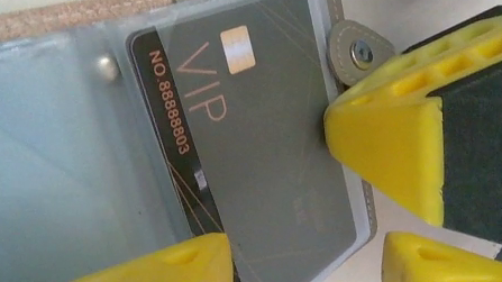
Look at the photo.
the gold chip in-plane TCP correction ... 0.019m to the left, 0.030m up
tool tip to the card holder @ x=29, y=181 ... 0.060m
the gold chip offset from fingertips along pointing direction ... 0.044m
